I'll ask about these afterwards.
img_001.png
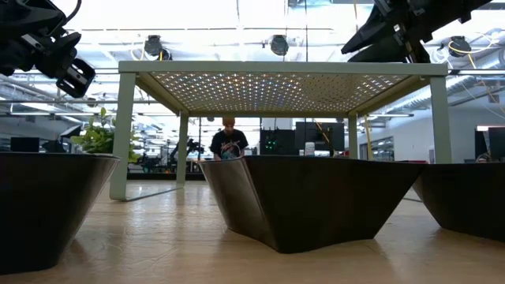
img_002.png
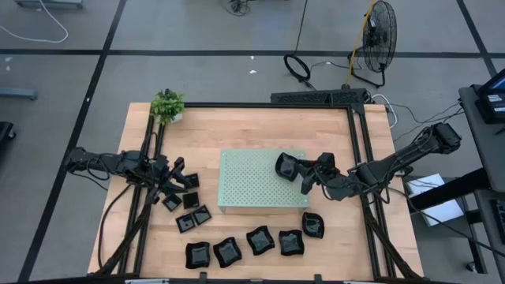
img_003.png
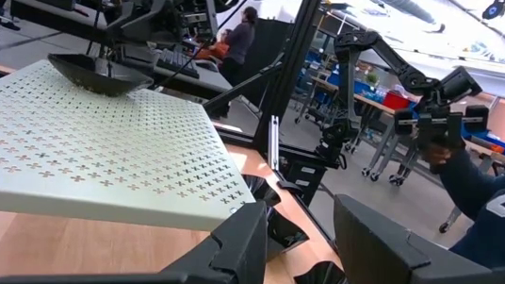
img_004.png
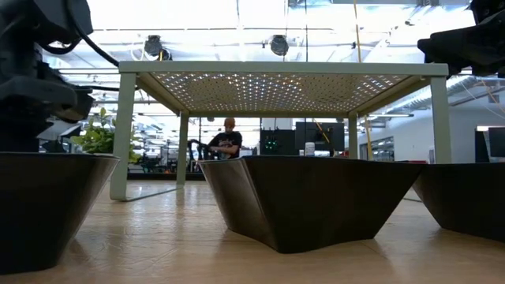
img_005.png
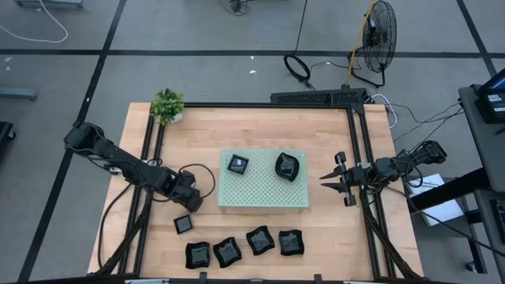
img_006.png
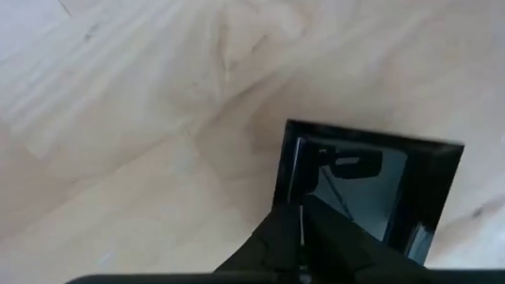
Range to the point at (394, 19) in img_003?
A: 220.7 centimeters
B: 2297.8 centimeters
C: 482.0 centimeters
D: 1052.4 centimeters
C
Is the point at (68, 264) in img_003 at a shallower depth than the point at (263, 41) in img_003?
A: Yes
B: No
A
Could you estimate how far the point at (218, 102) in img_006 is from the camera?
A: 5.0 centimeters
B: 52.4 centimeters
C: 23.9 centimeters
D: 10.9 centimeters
D
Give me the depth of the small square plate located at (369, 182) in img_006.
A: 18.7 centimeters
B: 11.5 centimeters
B
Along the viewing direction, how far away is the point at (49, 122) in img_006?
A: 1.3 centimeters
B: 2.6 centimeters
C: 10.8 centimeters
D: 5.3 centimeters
C
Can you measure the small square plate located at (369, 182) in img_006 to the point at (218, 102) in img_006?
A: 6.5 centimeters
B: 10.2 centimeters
A
